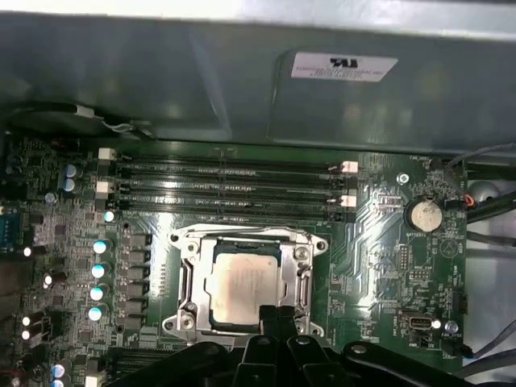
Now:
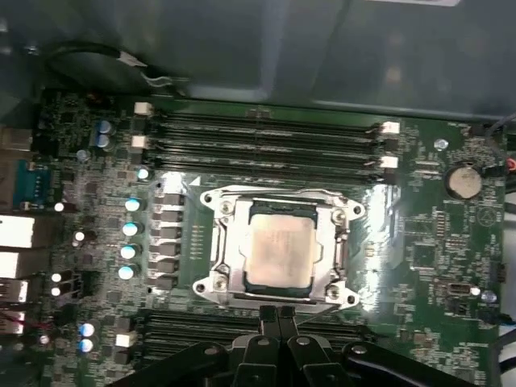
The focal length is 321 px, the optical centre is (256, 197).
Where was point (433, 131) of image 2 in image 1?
[395, 165]
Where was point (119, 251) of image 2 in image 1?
[89, 291]
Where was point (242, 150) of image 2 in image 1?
[206, 189]
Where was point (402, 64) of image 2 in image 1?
[349, 116]
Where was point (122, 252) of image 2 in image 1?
[92, 293]
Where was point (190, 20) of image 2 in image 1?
[134, 86]
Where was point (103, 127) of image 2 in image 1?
[69, 171]
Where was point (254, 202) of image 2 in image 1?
[218, 241]
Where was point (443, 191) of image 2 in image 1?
[405, 224]
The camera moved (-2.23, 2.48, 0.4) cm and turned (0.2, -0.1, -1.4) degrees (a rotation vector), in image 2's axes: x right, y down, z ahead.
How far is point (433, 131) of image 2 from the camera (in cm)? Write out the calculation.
Same point in image 1: (395, 165)
Lens distortion: small
Corrected for the turn = (395, 165) rotated by (-0.2, 0.1, 1.4) degrees = (396, 170)
Disparity in y = 170 - 131 = 39 px
Pixels from centre = 170 - 197 = -27 px
Depth = (focal length × move down - pixels from centre × move ahead) / disparity = (321 × 2.48 - (-27) × 0.4) / 39 = (796.08 - (-10.8)) / 39 = 806.88 / 39 = 20.7 cm
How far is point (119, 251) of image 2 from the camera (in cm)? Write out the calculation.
Same point in image 1: (89, 291)
Lens distortion: small
Corrected for the turn = (89, 291) rotated by (-0.2, 0.1, 1.4) degrees = (87, 288)
Disparity in y = 288 - 251 = 37 px
Pixels from centre = 288 - 197 = 91 px
Depth = (focal length × move down - pixels from centre × move ahead) / disparity = (321 × 2.48 - 91 × 0.4) / 37 = (796.08 - 36.4) / 37 = 759.68 / 37 = 20.5 cm
